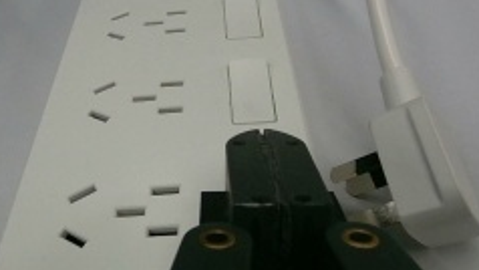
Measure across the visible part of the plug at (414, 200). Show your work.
True size ~ 3.5 cm
Edges: (371, 126), (440, 245)
Size in pixels = sqrt((440 - 371)**2 + (245 - 126)**2) = 138 px
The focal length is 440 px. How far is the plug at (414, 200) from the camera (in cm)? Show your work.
Distance from the camera = focal length * true size / size in pixels = 440 * 3.5 / 138 = 11.2 cm
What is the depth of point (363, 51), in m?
0.19
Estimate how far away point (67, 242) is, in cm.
11.1
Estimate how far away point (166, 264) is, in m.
0.10
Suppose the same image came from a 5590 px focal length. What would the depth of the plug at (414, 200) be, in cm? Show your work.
Distance from the camera = focal length * true size / size in pixels = 5590 * 3.5 / 138 = 141.8 cm
